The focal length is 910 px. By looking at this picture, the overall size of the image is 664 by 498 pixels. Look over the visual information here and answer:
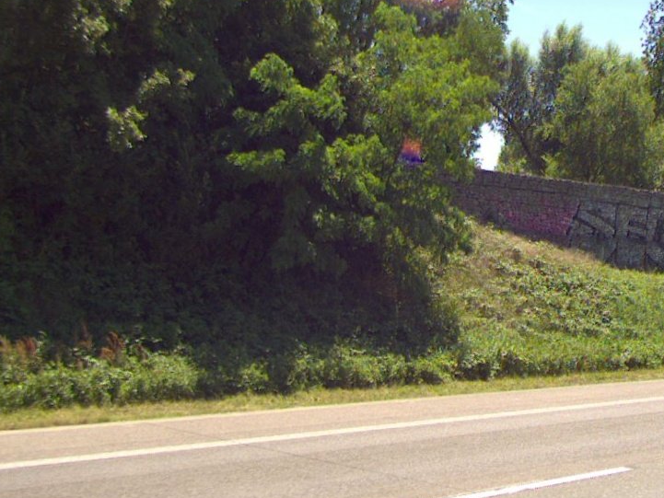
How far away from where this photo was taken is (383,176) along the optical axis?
24381 millimetres

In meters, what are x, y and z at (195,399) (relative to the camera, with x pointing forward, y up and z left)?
(14.98, -2.37, 2.21)

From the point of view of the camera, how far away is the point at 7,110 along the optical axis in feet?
56.3

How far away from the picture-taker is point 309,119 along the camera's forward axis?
19887 millimetres

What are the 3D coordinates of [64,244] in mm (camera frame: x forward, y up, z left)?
(19503, 77, 5559)

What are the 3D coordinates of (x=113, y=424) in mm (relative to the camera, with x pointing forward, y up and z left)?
(11747, -2169, 2775)

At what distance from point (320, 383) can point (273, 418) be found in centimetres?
476

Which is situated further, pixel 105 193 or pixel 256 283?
pixel 256 283

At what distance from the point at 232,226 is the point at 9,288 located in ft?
16.6

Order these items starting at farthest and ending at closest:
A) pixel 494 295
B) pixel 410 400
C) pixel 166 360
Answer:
pixel 494 295
pixel 166 360
pixel 410 400

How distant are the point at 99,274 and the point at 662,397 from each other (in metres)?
10.9

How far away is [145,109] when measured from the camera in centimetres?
1910

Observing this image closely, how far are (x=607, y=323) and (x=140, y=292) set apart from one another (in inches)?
539

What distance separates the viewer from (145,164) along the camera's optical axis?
19.0 metres

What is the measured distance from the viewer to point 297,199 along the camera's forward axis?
19.7m

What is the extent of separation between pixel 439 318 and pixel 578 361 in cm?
352

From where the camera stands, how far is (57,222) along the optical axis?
718 inches

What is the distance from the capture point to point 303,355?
17461 mm

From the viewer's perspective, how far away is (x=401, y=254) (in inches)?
893

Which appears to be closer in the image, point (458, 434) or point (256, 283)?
point (458, 434)

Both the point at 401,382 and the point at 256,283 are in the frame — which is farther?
the point at 256,283

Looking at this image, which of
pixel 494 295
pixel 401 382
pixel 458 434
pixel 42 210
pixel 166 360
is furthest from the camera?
pixel 494 295

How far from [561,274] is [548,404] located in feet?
47.1
